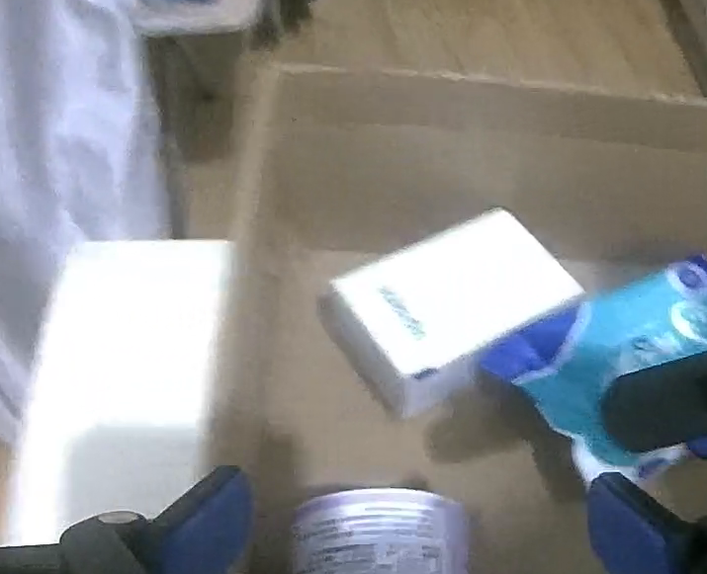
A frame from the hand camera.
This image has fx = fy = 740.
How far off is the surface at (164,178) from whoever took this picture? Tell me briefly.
From the viewpoint of this photo, the surface at (164,178) is 802 mm away.
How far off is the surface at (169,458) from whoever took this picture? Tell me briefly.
From the viewpoint of this photo, the surface at (169,458) is 293 mm away.
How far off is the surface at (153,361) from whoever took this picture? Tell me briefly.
From the viewpoint of this photo, the surface at (153,361) is 324 mm away.
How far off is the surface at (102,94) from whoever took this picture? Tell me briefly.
From the viewpoint of this photo, the surface at (102,94) is 640 mm away.
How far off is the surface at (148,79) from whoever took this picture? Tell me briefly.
From the viewpoint of this photo, the surface at (148,79) is 685 mm away.
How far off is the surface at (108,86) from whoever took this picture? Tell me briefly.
From the viewpoint of this photo, the surface at (108,86) is 640 mm away.
